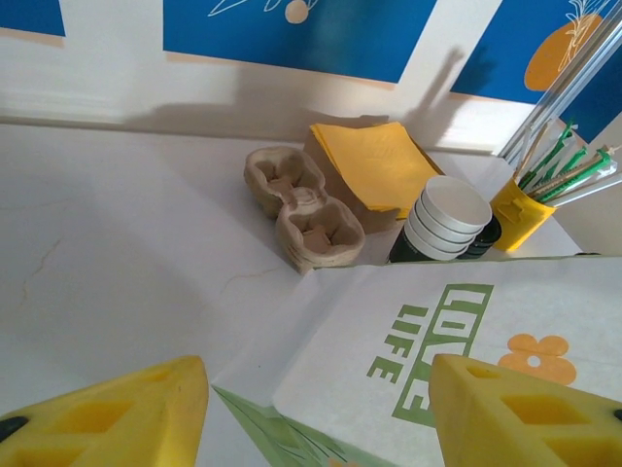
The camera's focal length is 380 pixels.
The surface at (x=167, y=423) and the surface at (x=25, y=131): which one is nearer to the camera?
Between the surface at (x=167, y=423) and the surface at (x=25, y=131), the one that comes first in depth is the surface at (x=167, y=423).

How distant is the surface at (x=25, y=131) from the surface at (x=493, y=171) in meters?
The estimated distance from the surface at (x=25, y=131) to the surface at (x=493, y=171) is 0.904 meters.

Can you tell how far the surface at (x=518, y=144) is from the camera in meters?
The surface at (x=518, y=144) sits 0.919 meters from the camera.

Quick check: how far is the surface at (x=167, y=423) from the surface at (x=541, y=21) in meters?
Measured in 3D, the distance from the surface at (x=167, y=423) to the surface at (x=541, y=21) is 0.889 meters.

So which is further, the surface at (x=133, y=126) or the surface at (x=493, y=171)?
Between the surface at (x=133, y=126) and the surface at (x=493, y=171), the greater distance from the camera belongs to the surface at (x=493, y=171).

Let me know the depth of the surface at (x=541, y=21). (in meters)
The surface at (x=541, y=21) has a depth from the camera of 0.704 meters.

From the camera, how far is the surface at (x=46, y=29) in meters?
From where the picture was taken, the surface at (x=46, y=29) is about 0.502 meters away.

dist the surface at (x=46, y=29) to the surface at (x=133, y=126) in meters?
As the crow flies, the surface at (x=46, y=29) to the surface at (x=133, y=126) is 0.173 meters.

